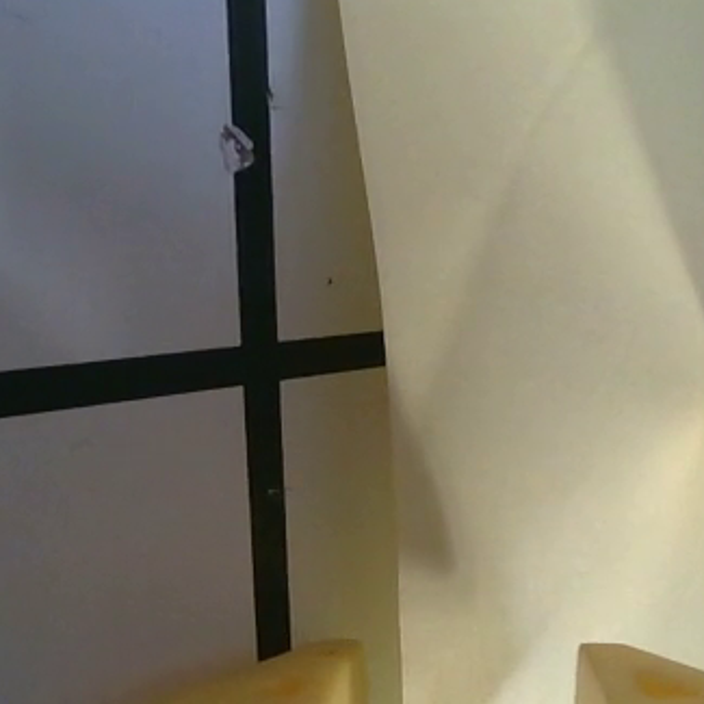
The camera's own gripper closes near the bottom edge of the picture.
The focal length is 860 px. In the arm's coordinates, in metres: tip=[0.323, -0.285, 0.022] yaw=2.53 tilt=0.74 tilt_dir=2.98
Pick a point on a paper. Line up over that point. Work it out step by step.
Paper: at (633, 172)
Where the gripper would land: (404, 643)
Gap right in the image ≈ 0.036 m
Gap up in the image ≈ 0.057 m
Image right, in the arm's axes = (cos(yaw), sin(yaw)) = (cos(2.53), sin(2.53)) = (-0.819, 0.574)
Image up, in the arm's axes = (-sin(yaw), cos(yaw)) = (-0.574, -0.819)
Move = gap right × image right + gap up × image up = 0.036 × (-0.819, 0.574) + 0.057 × (-0.574, -0.819) = (-0.062, -0.026) m
Goal = tip + move = (0.323, -0.285) + (-0.062, -0.026) = (0.261, -0.311) m
Length of the move = √((-0.062)² + (-0.026)²) = 0.067 m
Lined up before the move (within 0.02 m)? 0.067 ≥ 0.02, so no
